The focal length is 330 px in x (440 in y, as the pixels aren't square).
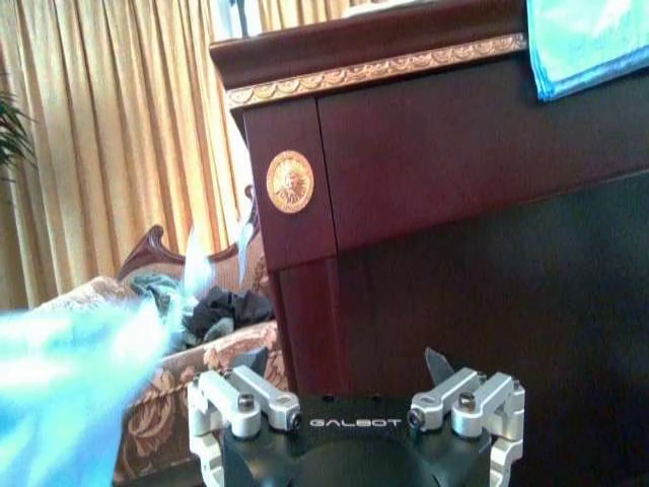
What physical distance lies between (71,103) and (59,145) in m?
0.243

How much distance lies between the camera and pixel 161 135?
8.113 ft

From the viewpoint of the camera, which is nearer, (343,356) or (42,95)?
(343,356)

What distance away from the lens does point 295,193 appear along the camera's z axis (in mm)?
309

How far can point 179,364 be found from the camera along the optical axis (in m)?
1.026

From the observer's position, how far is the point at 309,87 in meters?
0.307

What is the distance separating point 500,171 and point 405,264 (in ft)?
0.403

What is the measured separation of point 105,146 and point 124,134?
0.482 ft

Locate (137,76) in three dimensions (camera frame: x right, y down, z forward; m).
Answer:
(-1.406, -0.959, 2.423)

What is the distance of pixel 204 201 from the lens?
2537 millimetres

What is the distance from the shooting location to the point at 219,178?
2533 millimetres

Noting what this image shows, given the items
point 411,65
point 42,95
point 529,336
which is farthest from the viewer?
point 42,95

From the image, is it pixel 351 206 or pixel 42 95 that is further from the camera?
pixel 42 95

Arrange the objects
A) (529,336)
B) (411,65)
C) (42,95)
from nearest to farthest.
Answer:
(411,65) → (529,336) → (42,95)

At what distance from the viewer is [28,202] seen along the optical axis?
2364 millimetres

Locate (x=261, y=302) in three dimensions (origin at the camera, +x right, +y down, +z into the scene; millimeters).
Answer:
(-310, 185, 1539)

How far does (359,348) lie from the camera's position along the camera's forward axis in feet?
1.211

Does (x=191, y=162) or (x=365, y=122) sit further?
(x=191, y=162)

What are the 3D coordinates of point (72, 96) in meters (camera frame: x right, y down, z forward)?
(-1.851, -0.831, 2.375)

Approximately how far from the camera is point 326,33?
0.301 m

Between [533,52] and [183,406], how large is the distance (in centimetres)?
102.8

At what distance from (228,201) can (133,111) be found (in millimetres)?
847

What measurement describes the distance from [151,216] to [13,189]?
91.3 cm
